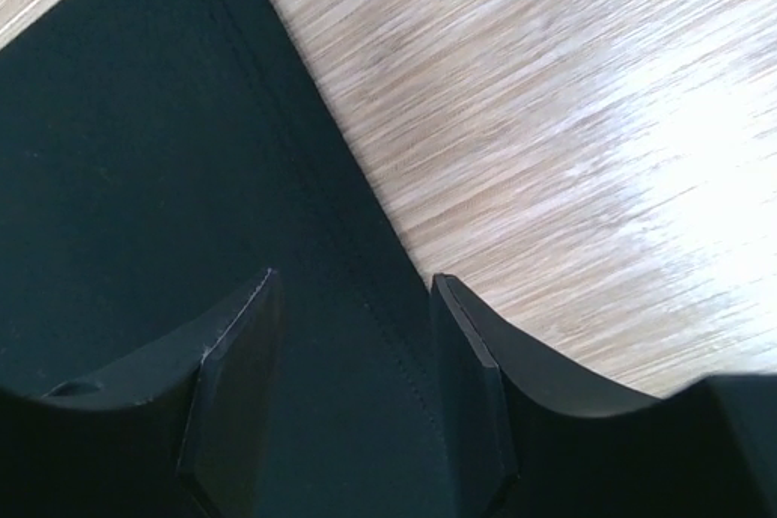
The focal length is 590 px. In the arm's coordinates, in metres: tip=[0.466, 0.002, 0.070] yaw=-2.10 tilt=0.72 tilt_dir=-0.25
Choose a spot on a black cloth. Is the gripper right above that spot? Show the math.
Black cloth: pixel (145, 154)
Spot straight below the gripper: (392, 241)
Gap right in the image ≈ -0.090 m
Gap up in the image ≈ 0.027 m
Image right, in the arm's axes = (cos(yaw), sin(yaw)) = (cos(-2.10), sin(-2.10)) = (-0.505, -0.863)
Image up, in the arm's axes = (-sin(yaw), cos(yaw)) = (0.863, -0.505)
Move = gap right × image right + gap up × image up = -0.090 × (-0.505, -0.863) + 0.027 × (0.863, -0.505) = (0.069, 0.064) m
Target = tip + move = (0.466, 0.002) + (0.069, 0.064) = (0.535, 0.066) m
Length of the move = √(0.069² + 0.064²) = 0.094 m
Lined up (within 0.02 m)? 0.094 ≥ 0.02, so no
